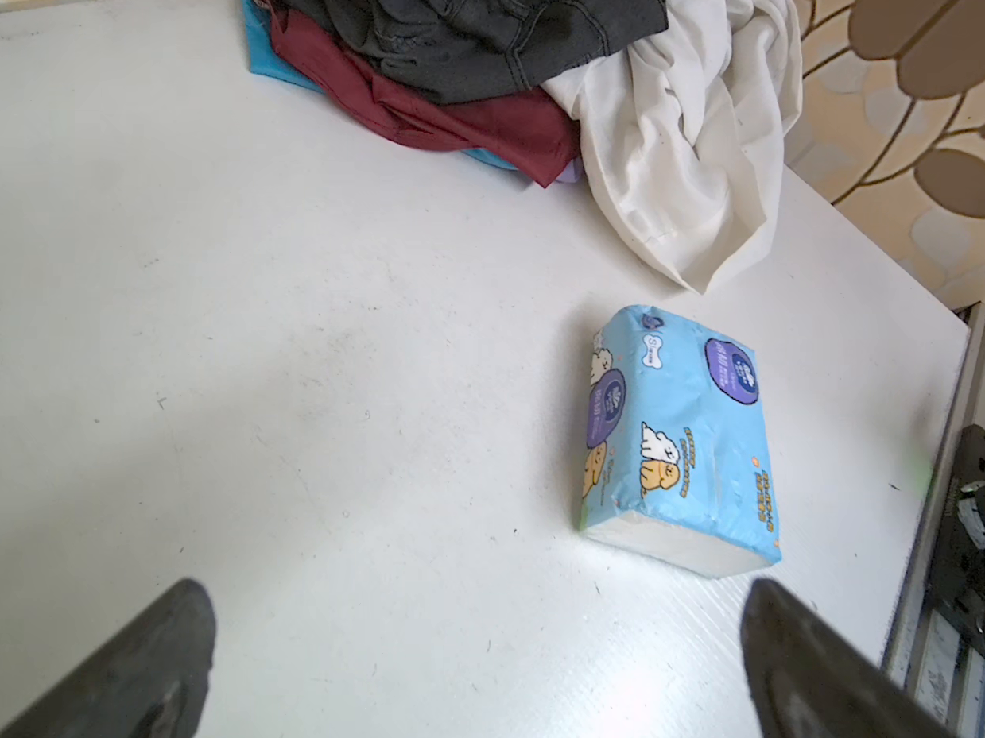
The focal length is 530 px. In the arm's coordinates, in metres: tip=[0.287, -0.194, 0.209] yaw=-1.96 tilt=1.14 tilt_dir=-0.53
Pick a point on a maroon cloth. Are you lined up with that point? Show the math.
Maroon cloth: at (521, 126)
Spot straight below the gripper: (347, 692)
Gap right in the image ~ 0.092 m
Gap up in the image ~ 0.380 m
Image right, in the arm's axes = (cos(yaw), sin(yaw)) = (cos(-1.96), sin(-1.96)) = (-0.379, -0.925)
Image up, in the arm's axes = (-sin(yaw), cos(yaw)) = (0.925, -0.379)
Move = gap right * image right + gap up * image up = 0.092 * (-0.379, -0.925) + 0.380 * (0.925, -0.379) = (0.317, -0.229) m
Target = tip + move = (0.287, -0.194) + (0.317, -0.229) = (0.604, -0.423) m
Distance to move = sqrt(0.317**2 + (-0.229)**2) = 0.391 m
Lined up (within 0.02 m)? 0.391 >= 0.02, so no
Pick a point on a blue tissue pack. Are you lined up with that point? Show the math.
Blue tissue pack: at (675, 477)
Spot straight below the gripper: (347, 692)
Gap right in the image ~ 0.154 m
Gap up in the image ~ 0.086 m
Image right, in the arm's axes = (cos(yaw), sin(yaw)) = (cos(-1.96), sin(-1.96)) = (-0.379, -0.925)
Image up, in the arm's axes = (-sin(yaw), cos(yaw)) = (0.925, -0.379)
Move = gap right * image right + gap up * image up = 0.154 * (-0.379, -0.925) + 0.086 * (0.925, -0.379) = (0.021, -0.175) m
Target = tip + move = (0.287, -0.194) + (0.021, -0.175) = (0.308, -0.369) m
Distance to move = sqrt(0.021**2 + (-0.175)**2) = 0.176 m
Lined up (within 0.02 m)? 0.176 >= 0.02, so no
